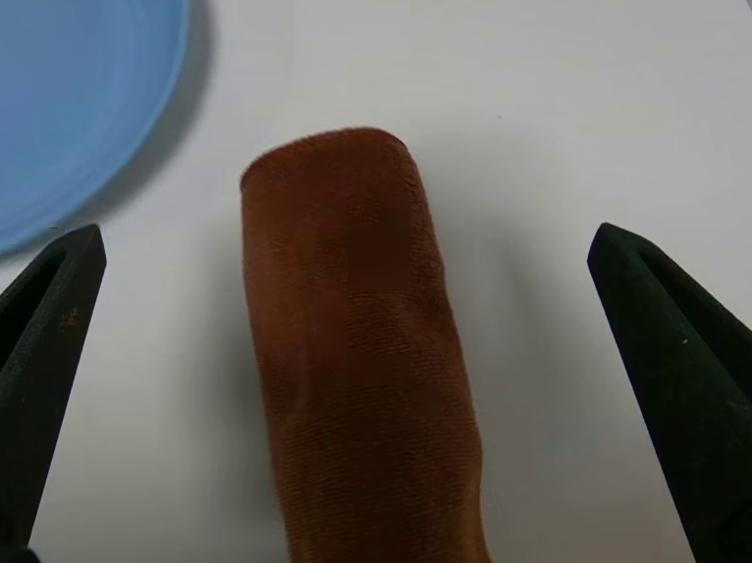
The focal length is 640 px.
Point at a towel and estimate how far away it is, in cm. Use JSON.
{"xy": [374, 437], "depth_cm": 17.0}
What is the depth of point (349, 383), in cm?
17.5
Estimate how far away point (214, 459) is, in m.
0.215
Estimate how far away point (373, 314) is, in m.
0.180
